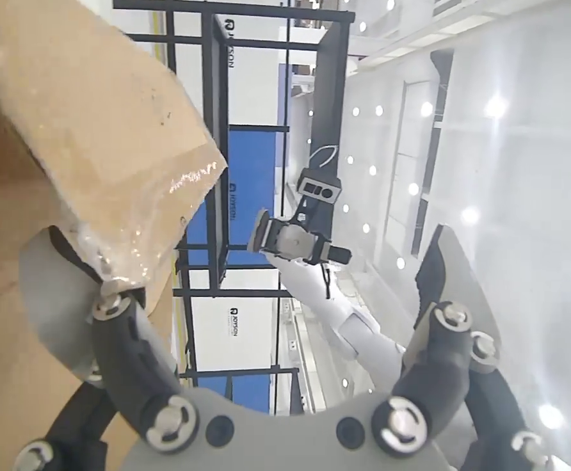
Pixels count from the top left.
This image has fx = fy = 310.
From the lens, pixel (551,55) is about 2.60 m away.
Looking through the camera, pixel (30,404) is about 0.13 m away.
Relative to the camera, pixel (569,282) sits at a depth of 2.52 m.
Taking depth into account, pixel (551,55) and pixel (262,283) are 3.67 m apart.
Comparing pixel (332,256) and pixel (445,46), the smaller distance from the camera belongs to pixel (332,256).
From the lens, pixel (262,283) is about 3.52 m away.
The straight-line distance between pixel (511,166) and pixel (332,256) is 3.63 m.
